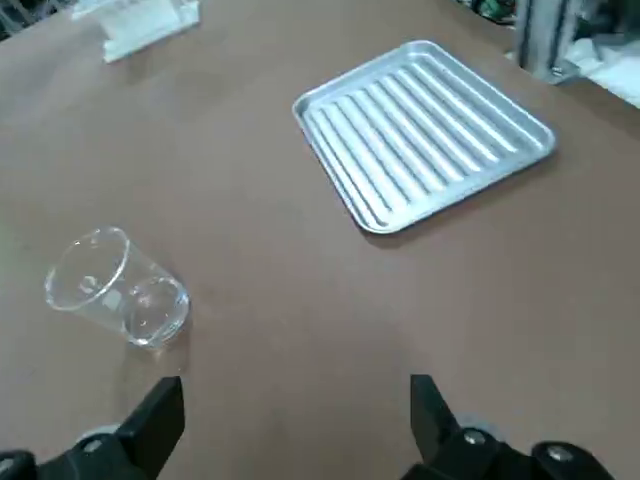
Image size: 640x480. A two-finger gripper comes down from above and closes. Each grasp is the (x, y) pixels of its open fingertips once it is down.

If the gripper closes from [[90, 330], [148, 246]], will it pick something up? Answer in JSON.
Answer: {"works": true}

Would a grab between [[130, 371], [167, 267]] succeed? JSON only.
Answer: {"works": false, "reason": "misses"}

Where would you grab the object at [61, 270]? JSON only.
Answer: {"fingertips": [[77, 323], [144, 241]]}

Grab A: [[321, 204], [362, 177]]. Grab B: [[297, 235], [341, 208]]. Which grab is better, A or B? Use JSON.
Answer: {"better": "A", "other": "misses"}

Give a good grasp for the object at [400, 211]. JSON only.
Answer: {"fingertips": [[475, 103], [500, 87]]}

